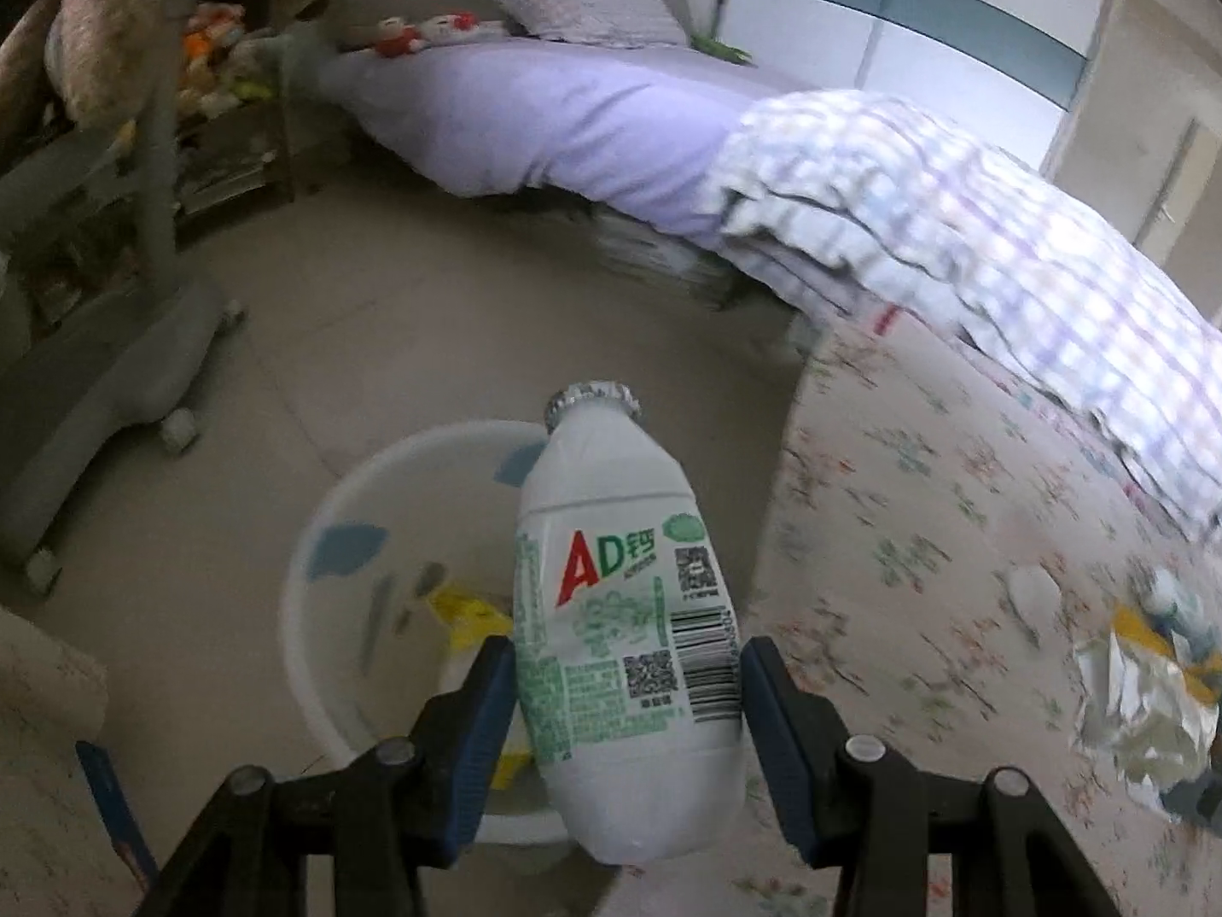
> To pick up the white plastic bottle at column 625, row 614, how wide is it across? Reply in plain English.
About 0.050m across.
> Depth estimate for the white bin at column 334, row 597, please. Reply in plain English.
Roughly 0.216m from the viewpoint.
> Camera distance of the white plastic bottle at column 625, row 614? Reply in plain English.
The white plastic bottle at column 625, row 614 sits about 0.112m away.
